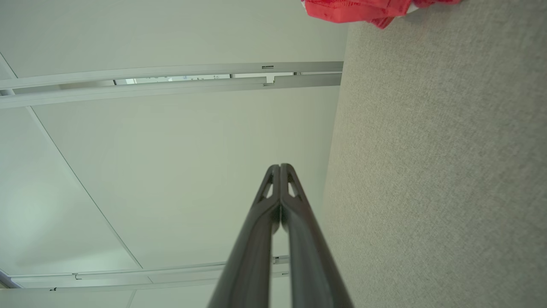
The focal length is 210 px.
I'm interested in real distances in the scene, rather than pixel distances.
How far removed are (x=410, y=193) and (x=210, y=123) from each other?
61.3 centimetres

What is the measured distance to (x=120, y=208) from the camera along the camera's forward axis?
81.7cm

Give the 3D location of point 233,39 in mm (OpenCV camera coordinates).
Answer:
(-111, -312, 581)

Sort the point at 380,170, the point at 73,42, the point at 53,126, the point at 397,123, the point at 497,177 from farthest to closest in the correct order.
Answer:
the point at 53,126 → the point at 73,42 → the point at 380,170 → the point at 397,123 → the point at 497,177

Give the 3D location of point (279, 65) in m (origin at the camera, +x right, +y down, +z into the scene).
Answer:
(0.019, -0.264, 0.636)

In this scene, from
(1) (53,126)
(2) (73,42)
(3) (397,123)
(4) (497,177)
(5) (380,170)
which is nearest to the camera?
(4) (497,177)

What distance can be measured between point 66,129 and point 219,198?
55.1 centimetres

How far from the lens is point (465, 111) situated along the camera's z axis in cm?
14.3

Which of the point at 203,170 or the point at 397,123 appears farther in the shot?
the point at 203,170

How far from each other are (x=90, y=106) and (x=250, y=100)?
0.469m

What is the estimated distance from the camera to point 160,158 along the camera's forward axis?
734 mm

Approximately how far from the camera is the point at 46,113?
1.938 ft

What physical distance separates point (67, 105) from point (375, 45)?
2.619ft

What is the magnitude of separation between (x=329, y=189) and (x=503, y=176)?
0.336 m

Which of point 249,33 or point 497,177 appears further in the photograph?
point 249,33

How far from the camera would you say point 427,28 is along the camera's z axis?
168 millimetres

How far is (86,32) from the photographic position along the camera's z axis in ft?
1.676

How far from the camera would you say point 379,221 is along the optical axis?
25.6cm

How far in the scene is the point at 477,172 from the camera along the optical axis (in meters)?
0.137

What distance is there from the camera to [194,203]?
2.813ft

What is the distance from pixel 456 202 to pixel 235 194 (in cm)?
78.6

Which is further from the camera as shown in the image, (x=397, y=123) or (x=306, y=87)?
(x=306, y=87)

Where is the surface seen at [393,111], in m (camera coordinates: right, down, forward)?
(0.126, -0.043, 0.220)
